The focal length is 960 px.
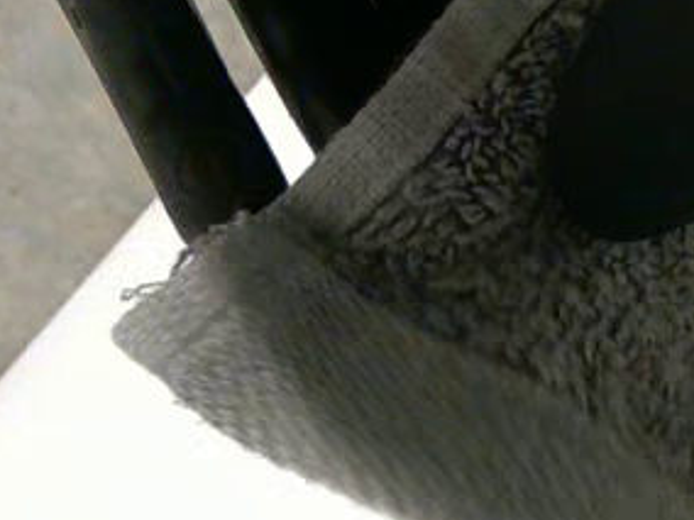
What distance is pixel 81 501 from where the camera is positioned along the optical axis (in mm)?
458

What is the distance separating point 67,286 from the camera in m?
0.657

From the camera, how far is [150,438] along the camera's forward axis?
446 millimetres

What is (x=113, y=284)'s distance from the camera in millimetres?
614

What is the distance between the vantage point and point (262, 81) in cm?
65.3

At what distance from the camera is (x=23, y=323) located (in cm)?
65.6

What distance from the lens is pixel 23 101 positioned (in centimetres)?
62.1
